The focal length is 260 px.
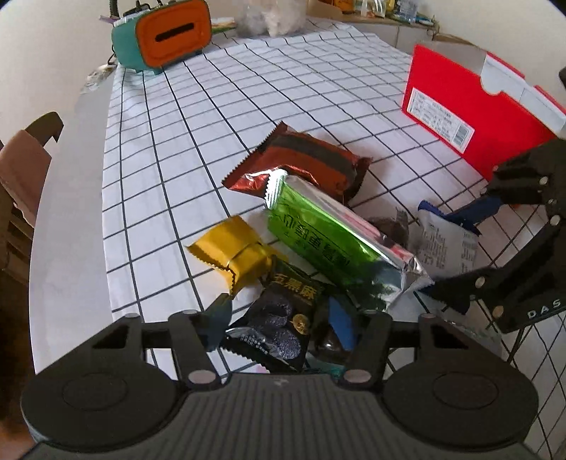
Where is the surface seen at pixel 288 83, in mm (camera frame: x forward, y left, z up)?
(363, -12, 236)

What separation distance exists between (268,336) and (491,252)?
0.217 m

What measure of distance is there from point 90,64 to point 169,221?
0.882 m

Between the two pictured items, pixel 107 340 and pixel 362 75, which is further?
pixel 362 75

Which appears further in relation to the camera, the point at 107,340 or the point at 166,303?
the point at 166,303

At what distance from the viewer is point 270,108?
319 mm

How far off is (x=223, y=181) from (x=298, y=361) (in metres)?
0.142

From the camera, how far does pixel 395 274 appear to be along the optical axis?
14.5cm

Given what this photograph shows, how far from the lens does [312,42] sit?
1.647ft

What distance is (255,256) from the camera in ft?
0.582

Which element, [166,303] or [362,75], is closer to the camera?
[166,303]

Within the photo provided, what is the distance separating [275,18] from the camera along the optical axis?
1.598ft

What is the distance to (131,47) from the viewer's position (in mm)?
368

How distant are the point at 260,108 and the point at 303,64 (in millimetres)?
187

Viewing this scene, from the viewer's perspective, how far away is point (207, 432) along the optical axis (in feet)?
0.137

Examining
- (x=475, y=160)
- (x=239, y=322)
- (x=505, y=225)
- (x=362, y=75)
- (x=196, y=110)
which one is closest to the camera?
(x=239, y=322)

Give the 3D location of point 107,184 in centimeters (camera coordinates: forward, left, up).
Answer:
(25.5, 20.0, 5.9)

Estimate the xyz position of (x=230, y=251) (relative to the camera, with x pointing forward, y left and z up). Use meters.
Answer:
(0.177, 0.034, -0.011)

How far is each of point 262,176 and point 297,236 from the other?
0.168ft

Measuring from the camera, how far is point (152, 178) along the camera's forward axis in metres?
0.255

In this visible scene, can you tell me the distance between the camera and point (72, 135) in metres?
0.340

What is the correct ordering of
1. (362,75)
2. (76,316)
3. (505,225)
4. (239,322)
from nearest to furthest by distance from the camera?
(239,322), (76,316), (505,225), (362,75)

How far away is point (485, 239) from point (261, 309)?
22.1 centimetres
